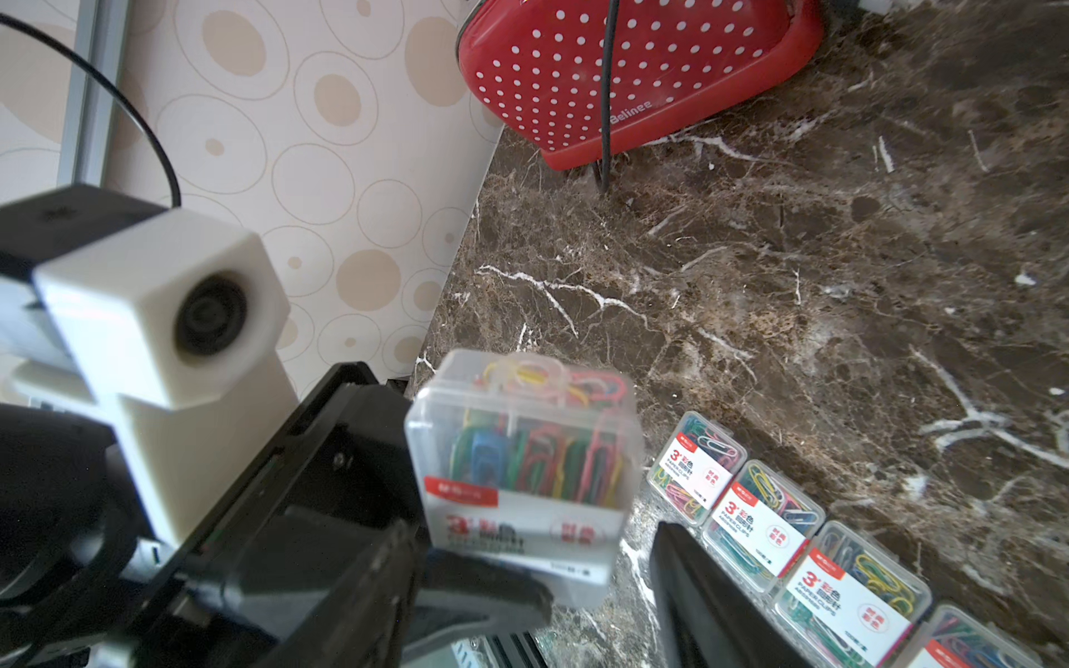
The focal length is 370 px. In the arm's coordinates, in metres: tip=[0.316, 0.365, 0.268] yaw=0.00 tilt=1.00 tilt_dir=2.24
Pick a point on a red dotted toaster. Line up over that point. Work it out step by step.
Red dotted toaster: at (699, 54)
Where the gripper would land: (535, 544)
Gap right in the image ≈ 0.005 m
Gap up in the image ≈ 0.289 m
Image right, in the arm's axes = (cos(yaw), sin(yaw)) = (cos(0.00), sin(0.00)) = (1.000, 0.000)
Image up, in the arm's axes = (-sin(yaw), cos(yaw)) = (0.000, 1.000)
Move = gap right × image right + gap up × image up = 0.005 × (1.000, 0.000) + 0.289 × (0.000, 1.000) = (0.005, 0.289) m
Target = tip + move = (0.316, 0.365) + (0.005, 0.289) = (0.321, 0.654) m
Length of the move = √(0.005² + 0.289²) = 0.289 m
Lined up before the move (within 0.02 m)? 0.289 ≥ 0.02, so no
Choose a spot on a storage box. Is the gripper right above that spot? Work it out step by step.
Storage box: at (521, 427)
Where the gripper would land: (535, 544)
Gap right in the image ≈ 0.013 m, after correcting for the viewing angle (in raw pixels, the point is left of the landing spot)
Gap up in the image ≈ 0.027 m
Image right, in the arm's axes = (cos(yaw), sin(yaw)) = (cos(0.00), sin(0.00)) = (1.000, 0.000)
Image up, in the arm's axes = (-sin(yaw), cos(yaw)) = (0.000, 1.000)
Move = gap right × image right + gap up × image up = 0.013 × (1.000, 0.000) + 0.027 × (0.000, 1.000) = (0.013, 0.027) m
Target = tip + move = (0.316, 0.365) + (0.013, 0.027) = (0.329, 0.392) m
Length of the move = √(0.013² + 0.027²) = 0.030 m
Lined up (within 0.02 m)? 0.030 ≥ 0.02, so no
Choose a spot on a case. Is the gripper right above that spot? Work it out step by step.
Case: at (766, 520)
Where the gripper would land: (535, 544)
Gap right in the image ≈ -0.006 m, after correcting for the viewing angle (in raw pixels, the point is right of the landing spot)
Gap up in the image ≈ -0.025 m, after correcting for the viewing angle (in raw pixels, the point is above the landing spot)
Image right, in the arm's axes = (cos(yaw), sin(yaw)) = (cos(0.00), sin(0.00)) = (1.000, 0.000)
Image up, in the arm's axes = (-sin(yaw), cos(yaw)) = (0.000, 1.000)
Move = gap right × image right + gap up × image up = -0.006 × (1.000, 0.000) + (-0.025) × (0.000, 1.000) = (-0.006, -0.025) m
Target = tip + move = (0.316, 0.365) + (-0.006, -0.025) = (0.310, 0.340) m
Length of the move = √((-0.006)² + (-0.025)²) = 0.026 m
Lined up (within 0.02 m)? 0.026 ≥ 0.02, so no
